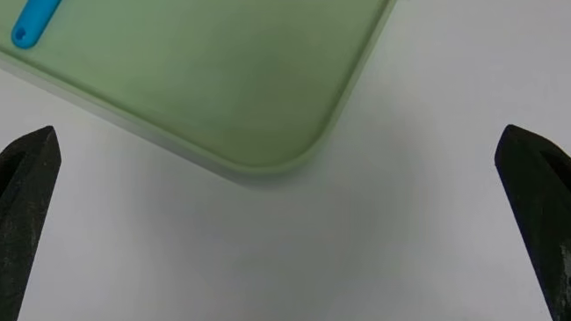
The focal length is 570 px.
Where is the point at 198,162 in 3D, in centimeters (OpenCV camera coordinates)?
(-4.1, 0.1, 26.3)

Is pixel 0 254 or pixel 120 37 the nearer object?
pixel 0 254

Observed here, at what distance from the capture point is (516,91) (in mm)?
261

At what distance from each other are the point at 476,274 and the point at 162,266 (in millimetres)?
134

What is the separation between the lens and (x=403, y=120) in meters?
0.26

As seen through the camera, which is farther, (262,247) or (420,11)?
(420,11)

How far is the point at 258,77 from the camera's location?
0.27 meters

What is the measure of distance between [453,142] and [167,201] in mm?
130

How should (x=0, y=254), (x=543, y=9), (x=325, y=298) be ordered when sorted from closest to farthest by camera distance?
(x=0, y=254) → (x=325, y=298) → (x=543, y=9)

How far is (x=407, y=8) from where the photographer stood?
0.901 ft

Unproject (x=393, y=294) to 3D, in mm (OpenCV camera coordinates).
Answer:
(44, 56, 243)

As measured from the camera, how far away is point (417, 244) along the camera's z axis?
0.25 m

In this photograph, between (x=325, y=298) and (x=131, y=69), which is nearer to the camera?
(x=325, y=298)

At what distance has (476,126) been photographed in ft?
0.85

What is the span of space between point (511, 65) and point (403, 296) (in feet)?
0.37

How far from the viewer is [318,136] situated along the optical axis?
26.1cm

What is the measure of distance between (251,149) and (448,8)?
112mm

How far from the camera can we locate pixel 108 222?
25.9cm

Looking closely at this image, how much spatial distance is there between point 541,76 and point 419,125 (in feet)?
0.19

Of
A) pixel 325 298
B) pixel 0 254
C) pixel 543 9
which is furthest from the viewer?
pixel 543 9

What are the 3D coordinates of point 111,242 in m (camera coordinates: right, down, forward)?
(-0.081, 0.038, 0.256)

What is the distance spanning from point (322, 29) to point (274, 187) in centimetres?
7.9

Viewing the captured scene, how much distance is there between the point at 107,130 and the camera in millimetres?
270
